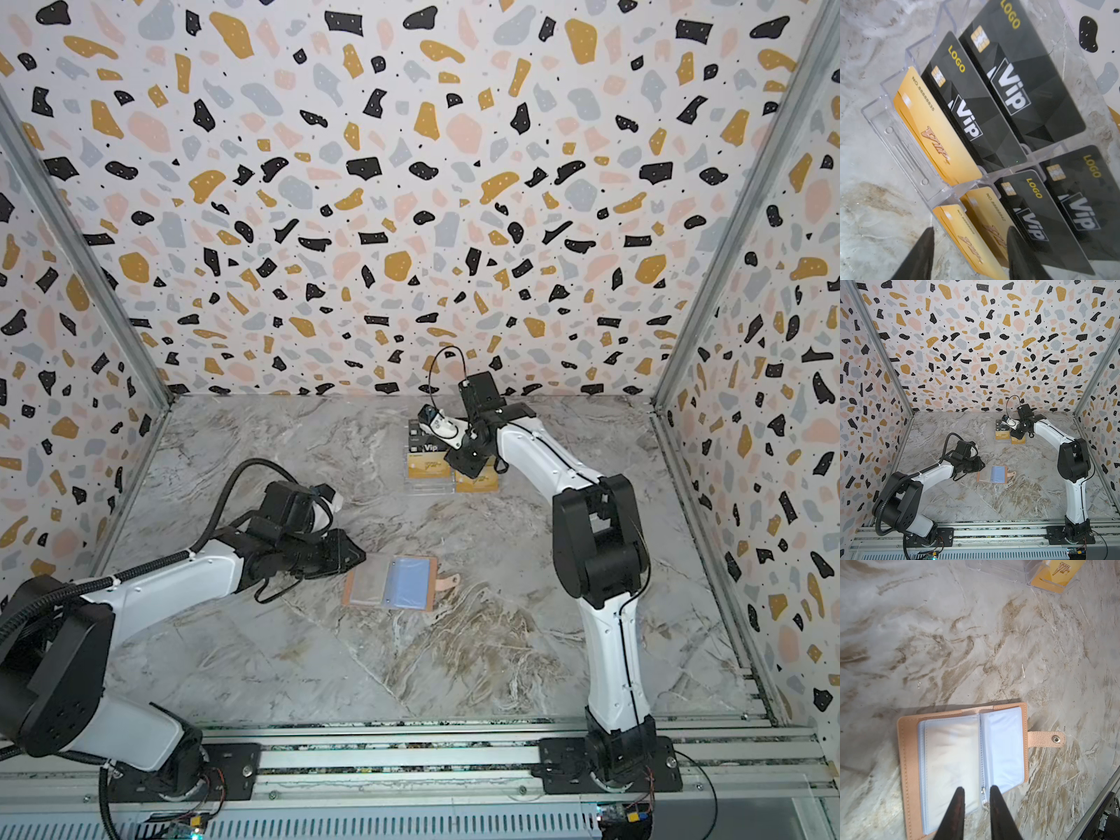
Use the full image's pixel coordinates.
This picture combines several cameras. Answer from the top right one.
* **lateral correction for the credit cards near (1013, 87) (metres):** right by 0.028
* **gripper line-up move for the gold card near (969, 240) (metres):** left by 0.000, down by 0.052
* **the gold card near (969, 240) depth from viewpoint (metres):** 0.146
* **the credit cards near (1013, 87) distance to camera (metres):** 0.101
